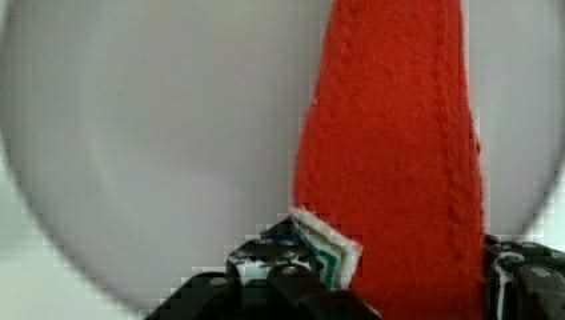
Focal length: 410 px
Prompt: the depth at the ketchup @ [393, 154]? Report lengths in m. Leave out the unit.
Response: 0.161

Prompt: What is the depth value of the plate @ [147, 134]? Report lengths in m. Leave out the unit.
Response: 0.190

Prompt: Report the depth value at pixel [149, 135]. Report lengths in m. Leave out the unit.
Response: 0.190

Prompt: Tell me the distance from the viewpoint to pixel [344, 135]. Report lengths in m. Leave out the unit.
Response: 0.164

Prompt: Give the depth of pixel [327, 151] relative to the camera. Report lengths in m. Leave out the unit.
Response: 0.163

